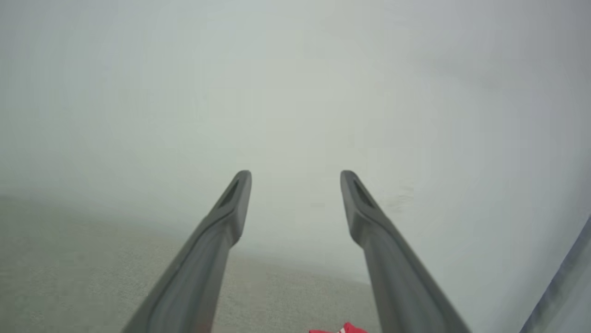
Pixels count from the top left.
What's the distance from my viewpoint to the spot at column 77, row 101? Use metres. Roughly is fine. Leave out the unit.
0.56
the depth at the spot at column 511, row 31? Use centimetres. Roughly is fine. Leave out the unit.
47
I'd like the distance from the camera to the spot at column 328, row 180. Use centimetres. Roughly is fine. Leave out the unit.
57
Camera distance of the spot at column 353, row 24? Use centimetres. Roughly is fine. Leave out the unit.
49
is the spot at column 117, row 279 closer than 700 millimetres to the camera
yes
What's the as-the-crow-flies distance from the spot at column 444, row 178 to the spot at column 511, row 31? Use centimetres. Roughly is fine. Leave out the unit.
35
